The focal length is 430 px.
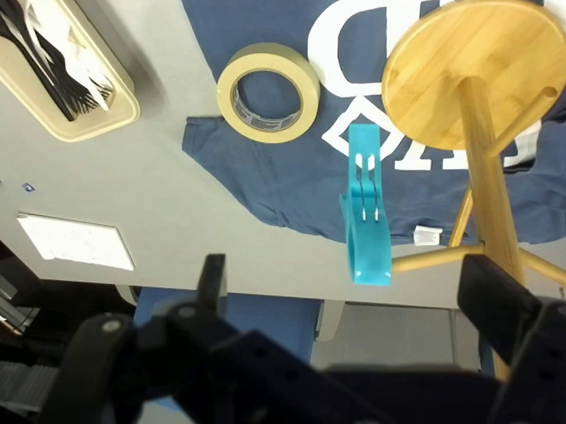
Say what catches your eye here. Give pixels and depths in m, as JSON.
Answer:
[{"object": "clip", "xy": [370, 229], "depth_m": 0.278}]

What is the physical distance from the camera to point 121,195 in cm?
70.6

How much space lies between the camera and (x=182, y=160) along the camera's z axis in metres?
0.616

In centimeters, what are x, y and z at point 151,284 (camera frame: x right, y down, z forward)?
(-28.6, 15.8, 92.2)

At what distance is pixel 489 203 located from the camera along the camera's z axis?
1.014ft

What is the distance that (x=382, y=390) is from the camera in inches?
3.55

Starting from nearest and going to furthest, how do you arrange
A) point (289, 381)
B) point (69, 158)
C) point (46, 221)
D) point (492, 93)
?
point (289, 381), point (492, 93), point (69, 158), point (46, 221)

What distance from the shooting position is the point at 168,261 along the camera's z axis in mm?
832

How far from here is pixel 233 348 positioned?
0.303 ft

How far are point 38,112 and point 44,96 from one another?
0.023 metres

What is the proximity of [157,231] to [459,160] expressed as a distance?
505 millimetres

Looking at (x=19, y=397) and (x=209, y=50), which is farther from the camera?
(x=19, y=397)

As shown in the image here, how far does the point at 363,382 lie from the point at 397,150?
455 mm

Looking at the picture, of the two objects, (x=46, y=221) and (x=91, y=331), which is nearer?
(x=91, y=331)

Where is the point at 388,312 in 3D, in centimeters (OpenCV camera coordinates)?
(38.0, 36.8, 159.8)

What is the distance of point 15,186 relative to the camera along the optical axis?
0.744 metres

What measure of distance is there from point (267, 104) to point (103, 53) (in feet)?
0.618

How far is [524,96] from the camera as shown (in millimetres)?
424
